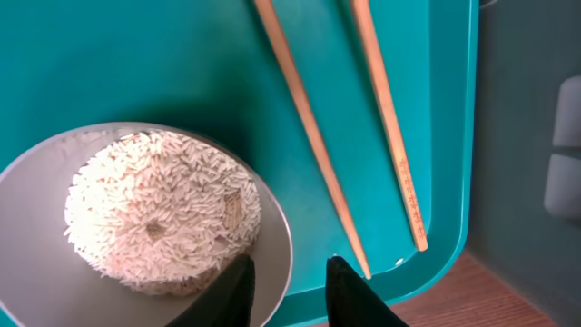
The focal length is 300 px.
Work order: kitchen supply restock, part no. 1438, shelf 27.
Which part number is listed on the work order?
Part no. 1438
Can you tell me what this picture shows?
A pale bowl holding a mound of rice-like grains and a pair of chopsticks sit on a teal tray, with a gripper's dark fingers at the bottom edge.
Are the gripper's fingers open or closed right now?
The gripper looks slightly open, with a narrow gap between its two dark fingers.
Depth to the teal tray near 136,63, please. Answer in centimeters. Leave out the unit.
13.7
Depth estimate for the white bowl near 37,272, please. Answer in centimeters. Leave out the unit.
12.9
